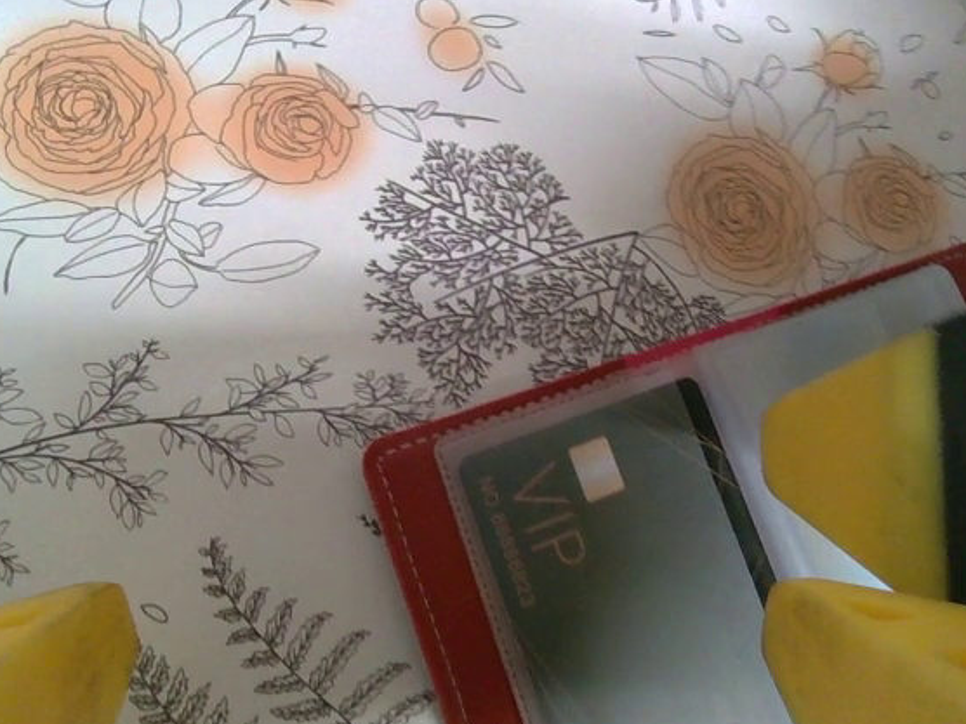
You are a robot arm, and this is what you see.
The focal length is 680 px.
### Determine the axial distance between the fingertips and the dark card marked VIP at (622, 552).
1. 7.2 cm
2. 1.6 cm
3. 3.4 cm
3. 3.4 cm

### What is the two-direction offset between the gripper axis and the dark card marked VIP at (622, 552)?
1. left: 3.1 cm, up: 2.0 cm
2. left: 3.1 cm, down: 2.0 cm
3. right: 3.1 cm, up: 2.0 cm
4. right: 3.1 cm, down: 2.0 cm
4. right: 3.1 cm, down: 2.0 cm

